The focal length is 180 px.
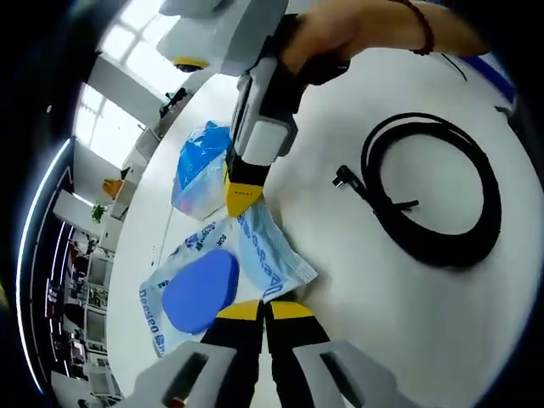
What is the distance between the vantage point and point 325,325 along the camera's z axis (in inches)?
4.03

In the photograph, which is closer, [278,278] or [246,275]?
[278,278]

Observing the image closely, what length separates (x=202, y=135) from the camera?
202mm

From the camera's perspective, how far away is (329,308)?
0.11 metres

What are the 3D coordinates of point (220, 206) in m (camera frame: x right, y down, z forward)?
(-0.062, -0.011, 0.222)

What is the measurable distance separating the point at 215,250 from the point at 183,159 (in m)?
0.12

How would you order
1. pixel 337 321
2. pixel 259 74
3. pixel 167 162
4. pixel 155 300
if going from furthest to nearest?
pixel 167 162 > pixel 155 300 > pixel 337 321 > pixel 259 74

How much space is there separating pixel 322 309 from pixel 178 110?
2.49 meters

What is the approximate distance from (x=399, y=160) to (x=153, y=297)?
30.9 cm

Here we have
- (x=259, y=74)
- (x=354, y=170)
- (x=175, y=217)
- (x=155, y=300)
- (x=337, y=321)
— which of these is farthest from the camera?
(x=175, y=217)

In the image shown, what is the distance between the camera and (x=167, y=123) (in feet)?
6.46

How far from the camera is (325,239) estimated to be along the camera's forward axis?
13.0 centimetres

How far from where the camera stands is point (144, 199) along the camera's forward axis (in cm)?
51.1

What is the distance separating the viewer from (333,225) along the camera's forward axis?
0.13 meters

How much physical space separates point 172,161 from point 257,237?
461 millimetres

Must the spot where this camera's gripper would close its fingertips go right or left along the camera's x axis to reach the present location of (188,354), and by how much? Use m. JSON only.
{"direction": "left", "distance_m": 0.028}

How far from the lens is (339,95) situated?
186 millimetres

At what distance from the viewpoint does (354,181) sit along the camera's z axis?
125 mm

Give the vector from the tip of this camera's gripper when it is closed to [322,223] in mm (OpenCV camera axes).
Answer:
(44, -45, 12)

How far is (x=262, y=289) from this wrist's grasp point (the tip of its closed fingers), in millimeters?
6

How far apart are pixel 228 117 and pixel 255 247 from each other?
33.7 centimetres

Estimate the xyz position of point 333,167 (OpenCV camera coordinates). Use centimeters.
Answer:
(5.8, -4.4, 15.1)

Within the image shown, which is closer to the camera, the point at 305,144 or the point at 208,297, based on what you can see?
the point at 208,297

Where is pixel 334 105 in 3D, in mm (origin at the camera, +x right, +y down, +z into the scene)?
(81, -137, 184)

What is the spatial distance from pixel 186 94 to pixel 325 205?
8.182 ft

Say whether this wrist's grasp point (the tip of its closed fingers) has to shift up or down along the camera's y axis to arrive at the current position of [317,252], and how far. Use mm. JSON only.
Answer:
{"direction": "up", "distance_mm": 23}

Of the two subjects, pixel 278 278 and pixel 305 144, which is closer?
pixel 278 278
